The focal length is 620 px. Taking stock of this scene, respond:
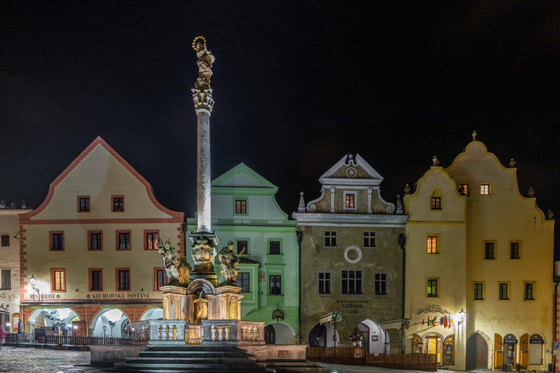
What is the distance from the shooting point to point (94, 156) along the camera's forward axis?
45250 mm

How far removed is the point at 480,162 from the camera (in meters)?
47.2

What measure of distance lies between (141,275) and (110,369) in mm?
17502

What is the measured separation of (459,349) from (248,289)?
15.7 m

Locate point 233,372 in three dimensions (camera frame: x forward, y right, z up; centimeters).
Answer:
(2545, -192, -764)

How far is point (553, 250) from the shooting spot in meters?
46.8

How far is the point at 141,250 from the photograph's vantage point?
145 ft

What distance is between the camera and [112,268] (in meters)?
44.0

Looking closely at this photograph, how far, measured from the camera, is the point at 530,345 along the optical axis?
150 ft

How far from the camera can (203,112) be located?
34.1 m

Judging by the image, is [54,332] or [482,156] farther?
[482,156]

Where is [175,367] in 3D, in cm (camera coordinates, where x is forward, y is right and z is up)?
(2583, -436, -753)

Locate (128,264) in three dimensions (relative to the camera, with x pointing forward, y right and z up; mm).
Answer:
(44062, -10785, -5577)

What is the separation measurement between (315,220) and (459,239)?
1065cm

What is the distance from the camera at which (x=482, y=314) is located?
4566 centimetres

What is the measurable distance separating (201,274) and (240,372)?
7194mm

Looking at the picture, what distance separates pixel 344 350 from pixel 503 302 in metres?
14.6

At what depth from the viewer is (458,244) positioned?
45625mm

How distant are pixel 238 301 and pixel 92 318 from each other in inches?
641
